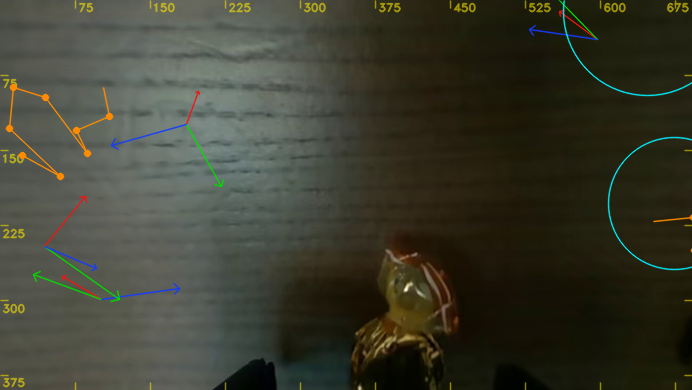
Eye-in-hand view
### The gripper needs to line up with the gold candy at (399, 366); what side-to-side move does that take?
Right 0.2 centimeters.

